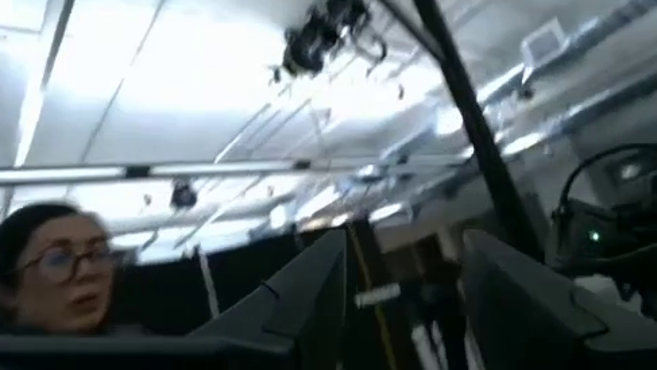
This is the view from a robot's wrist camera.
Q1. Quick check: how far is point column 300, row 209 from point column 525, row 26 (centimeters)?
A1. 339.6 cm.

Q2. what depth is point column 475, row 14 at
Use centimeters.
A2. 345.4 cm.

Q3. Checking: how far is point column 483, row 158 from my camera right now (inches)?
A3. 29.1 in.

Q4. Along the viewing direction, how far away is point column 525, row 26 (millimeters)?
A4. 3798 mm.

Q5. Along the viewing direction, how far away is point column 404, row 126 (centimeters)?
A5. 494.4 cm.

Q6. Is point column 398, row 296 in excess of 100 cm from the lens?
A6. Yes.

